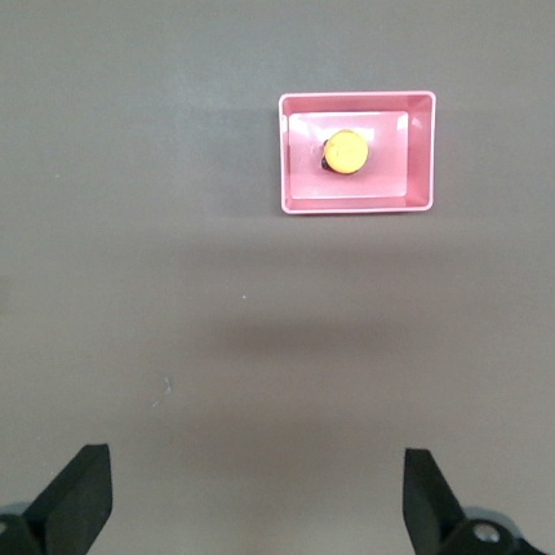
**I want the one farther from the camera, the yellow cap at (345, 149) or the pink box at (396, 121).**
the pink box

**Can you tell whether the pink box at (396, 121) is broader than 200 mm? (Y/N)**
N

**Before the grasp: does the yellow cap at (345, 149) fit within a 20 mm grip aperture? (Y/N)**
N

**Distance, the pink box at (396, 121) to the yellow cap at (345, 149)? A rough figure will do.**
roughly 107 mm

